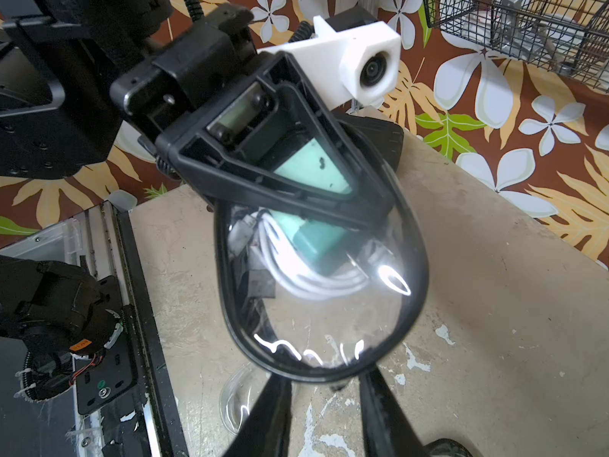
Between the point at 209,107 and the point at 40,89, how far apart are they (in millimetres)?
110

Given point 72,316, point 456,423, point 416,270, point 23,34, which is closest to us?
point 416,270

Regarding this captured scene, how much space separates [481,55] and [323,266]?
600 mm

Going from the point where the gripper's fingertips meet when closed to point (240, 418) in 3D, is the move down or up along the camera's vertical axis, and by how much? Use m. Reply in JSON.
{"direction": "down", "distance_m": 0.190}

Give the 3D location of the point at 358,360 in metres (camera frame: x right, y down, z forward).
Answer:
(0.017, 0.037, 0.076)

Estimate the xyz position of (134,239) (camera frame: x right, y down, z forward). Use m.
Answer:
(-0.345, 0.020, 0.555)

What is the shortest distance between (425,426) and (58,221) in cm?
77.6

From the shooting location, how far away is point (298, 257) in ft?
0.327

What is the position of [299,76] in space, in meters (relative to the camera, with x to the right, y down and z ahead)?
(-0.002, -0.060, 0.108)

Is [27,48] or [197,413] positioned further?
[197,413]

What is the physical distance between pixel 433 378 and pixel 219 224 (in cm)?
39.0

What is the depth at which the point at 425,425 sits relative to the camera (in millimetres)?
328

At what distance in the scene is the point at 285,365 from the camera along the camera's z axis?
0.079 meters

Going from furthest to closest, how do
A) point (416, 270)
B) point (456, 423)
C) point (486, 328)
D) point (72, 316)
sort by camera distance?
1. point (486, 328)
2. point (72, 316)
3. point (456, 423)
4. point (416, 270)

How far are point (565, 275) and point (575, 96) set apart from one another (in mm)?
283

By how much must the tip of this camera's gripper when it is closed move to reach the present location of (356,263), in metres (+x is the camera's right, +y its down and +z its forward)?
(0.012, -0.038, 0.002)

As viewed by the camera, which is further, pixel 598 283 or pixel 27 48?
pixel 598 283

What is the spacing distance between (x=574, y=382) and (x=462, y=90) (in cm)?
52.5

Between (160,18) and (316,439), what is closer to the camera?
(160,18)

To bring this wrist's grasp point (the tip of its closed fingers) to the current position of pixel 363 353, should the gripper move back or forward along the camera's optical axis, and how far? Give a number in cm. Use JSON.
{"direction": "back", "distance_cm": 1.8}

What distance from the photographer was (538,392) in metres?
0.333

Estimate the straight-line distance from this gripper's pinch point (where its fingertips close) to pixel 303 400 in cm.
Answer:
31.8

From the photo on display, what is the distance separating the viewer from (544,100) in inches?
16.36

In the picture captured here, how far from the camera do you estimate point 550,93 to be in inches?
15.91

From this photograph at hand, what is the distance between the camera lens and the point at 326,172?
103 mm

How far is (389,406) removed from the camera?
69 mm

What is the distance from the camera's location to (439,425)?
0.326 m
